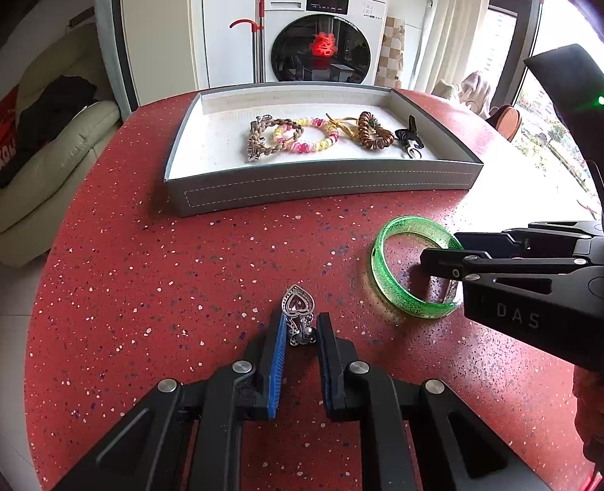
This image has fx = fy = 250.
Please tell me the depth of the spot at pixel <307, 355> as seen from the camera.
0.120 meters
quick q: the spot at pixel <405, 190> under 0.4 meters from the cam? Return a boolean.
True
